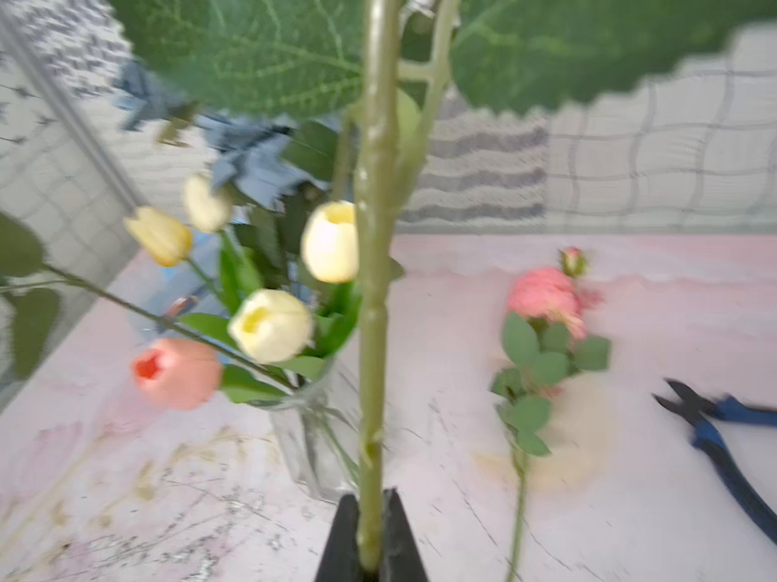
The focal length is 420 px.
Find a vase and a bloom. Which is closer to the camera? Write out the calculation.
Vase: at (303, 407), depth ≈ 32.8 cm
Bloom: at (270, 327), depth ≈ 18.9 cm
Comparison: 18.9 < 32.8
Closer: bloom
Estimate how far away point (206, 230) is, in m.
0.314
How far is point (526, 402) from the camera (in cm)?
40.0
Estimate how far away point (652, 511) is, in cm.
35.2
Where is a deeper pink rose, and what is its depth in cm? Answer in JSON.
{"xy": [543, 294], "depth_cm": 43.1}
